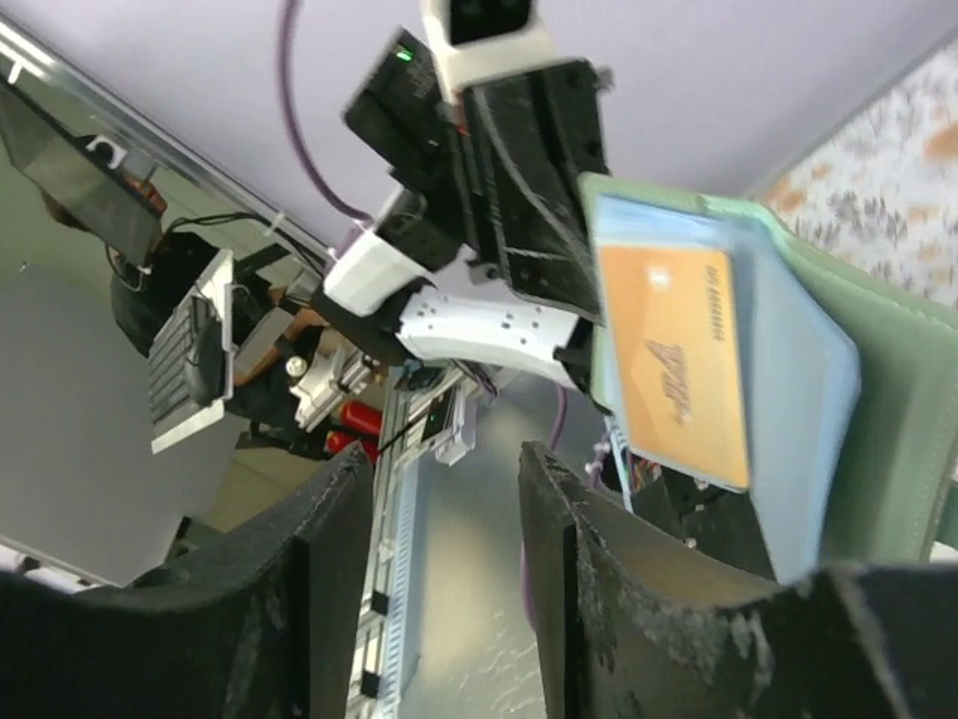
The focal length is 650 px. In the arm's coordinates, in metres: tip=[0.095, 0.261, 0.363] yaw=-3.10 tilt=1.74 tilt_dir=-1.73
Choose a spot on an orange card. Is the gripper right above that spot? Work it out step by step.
Orange card: at (677, 360)
Going straight down, the gripper lands: right of the picture
Offset right in the picture ≈ 0.032 m, ignoring height (the point only appears left of the landing spot because of the viewpoint)
Offset up in the picture ≈ 0.071 m
Picture right, in the arm's axes = (cos(yaw), sin(yaw)) = (cos(-3.10), sin(-3.10)) = (-0.999, -0.042)
Picture up, in the arm's axes = (-sin(yaw), cos(yaw)) = (0.042, -0.999)
Move = offset right * picture right + offset up * picture up = 0.032 * (-0.999, -0.042) + 0.071 * (0.042, -0.999) = (-0.029, -0.072) m
Goal = tip + move = (0.095, 0.261) + (-0.029, -0.072) = (0.066, 0.189) m
Distance to move = sqrt((-0.029)^2 + (-0.072)^2) = 0.078 m
Lined up (within 0.02 m)? 0.078 >= 0.02, so no
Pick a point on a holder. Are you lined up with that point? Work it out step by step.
Holder: at (924, 405)
Going straight down, the gripper lands: right of the picture
Offset right in the picture ≈ 0.078 m, ignoring height (the point only appears left of the landing spot because of the viewpoint)
Offset up in the picture ≈ -0.007 m
Picture right, in the arm's axes = (cos(yaw), sin(yaw)) = (cos(-3.10), sin(-3.10)) = (-0.999, -0.042)
Picture up, in the arm's axes = (-sin(yaw), cos(yaw)) = (0.042, -0.999)
Move = offset right * picture right + offset up * picture up = 0.078 * (-0.999, -0.042) + (-0.007) * (0.042, -0.999) = (-0.078, 0.004) m
Goal = tip + move = (0.095, 0.261) + (-0.078, 0.004) = (0.017, 0.265) m
Distance to move = sqrt((-0.078)^2 + 0.004^2) = 0.078 m
Lined up (within 0.02 m)? 0.078 >= 0.02, so no
